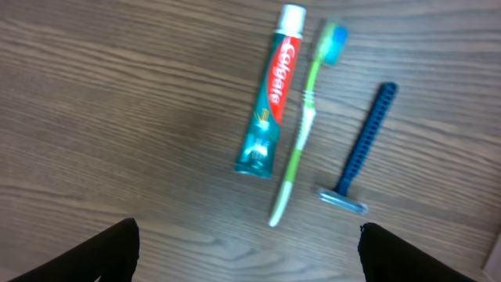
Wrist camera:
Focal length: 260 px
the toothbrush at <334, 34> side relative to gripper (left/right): right
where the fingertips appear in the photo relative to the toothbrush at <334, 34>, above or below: below
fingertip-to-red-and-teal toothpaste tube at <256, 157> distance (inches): 5.2
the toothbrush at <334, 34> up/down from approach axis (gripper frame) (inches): up by 2.4
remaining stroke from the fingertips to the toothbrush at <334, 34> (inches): 5.7
